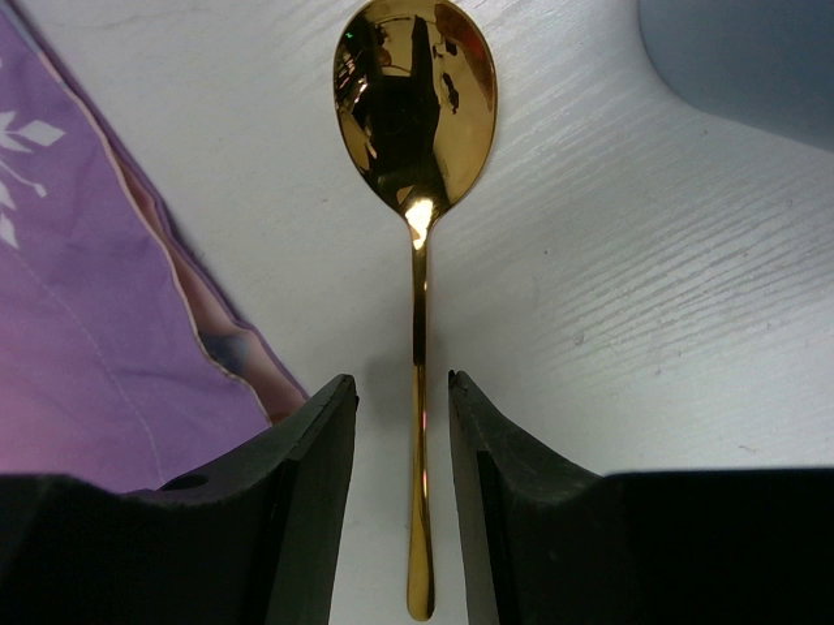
After a top-bottom mirror of this image, would the white snowflake at column 21, row 139 sit in the right or left half?
Answer:
Left
If I want to set a napkin beside the white snowflake at column 21, row 139 on the side away from the gold spoon at column 412, row 70, which side of the white snowflake at column 21, row 139 is that in the image, left or right?
Answer:
Left
